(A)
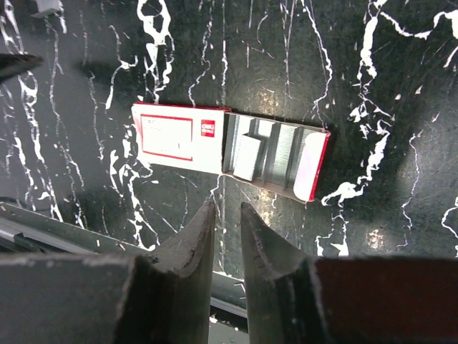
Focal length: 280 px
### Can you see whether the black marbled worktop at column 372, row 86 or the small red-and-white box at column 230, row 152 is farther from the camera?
the small red-and-white box

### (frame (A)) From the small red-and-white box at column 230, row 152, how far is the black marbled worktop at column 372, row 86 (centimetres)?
8.3 cm

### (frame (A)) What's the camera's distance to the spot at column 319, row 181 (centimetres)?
15.7 cm

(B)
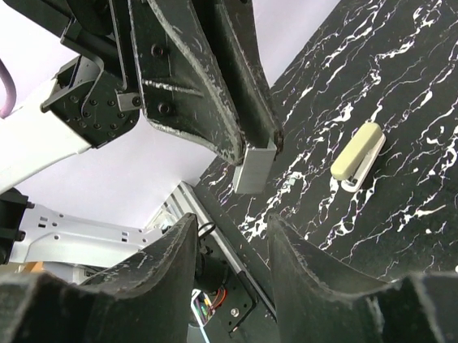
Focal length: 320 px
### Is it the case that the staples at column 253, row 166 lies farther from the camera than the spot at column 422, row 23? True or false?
false

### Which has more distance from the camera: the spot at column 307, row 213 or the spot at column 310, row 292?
the spot at column 307, row 213

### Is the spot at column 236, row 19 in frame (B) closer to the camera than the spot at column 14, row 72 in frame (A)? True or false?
true

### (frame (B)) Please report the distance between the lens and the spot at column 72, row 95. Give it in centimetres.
25.6 cm

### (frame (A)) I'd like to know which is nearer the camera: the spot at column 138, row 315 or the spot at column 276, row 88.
the spot at column 138, row 315

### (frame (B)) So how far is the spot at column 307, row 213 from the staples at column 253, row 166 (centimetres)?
42.0 cm

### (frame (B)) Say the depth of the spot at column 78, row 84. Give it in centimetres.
25.4 cm

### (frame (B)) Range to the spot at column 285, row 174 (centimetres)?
60.0 cm

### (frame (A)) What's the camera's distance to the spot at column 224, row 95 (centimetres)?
17.0 cm

